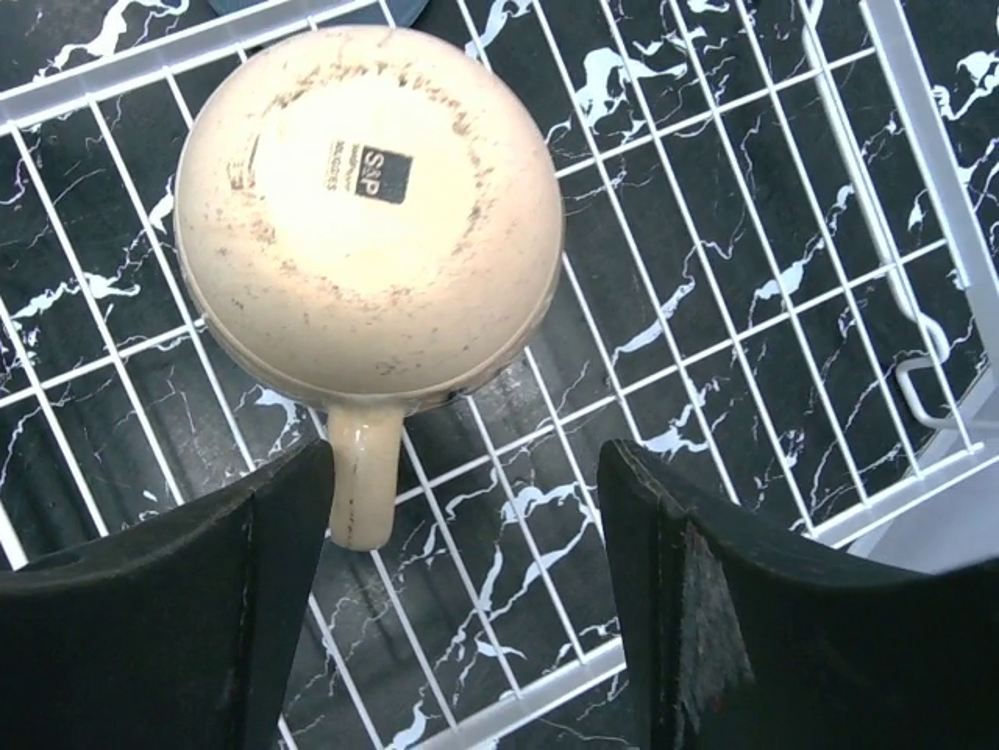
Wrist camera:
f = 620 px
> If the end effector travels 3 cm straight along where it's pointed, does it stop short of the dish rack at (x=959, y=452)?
Yes
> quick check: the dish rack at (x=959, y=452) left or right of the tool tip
right
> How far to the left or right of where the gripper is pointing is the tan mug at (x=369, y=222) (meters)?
left by 0.019
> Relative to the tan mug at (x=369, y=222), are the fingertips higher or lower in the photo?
Lower
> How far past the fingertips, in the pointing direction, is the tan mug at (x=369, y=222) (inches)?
1.0
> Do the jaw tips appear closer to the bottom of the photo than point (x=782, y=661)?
No
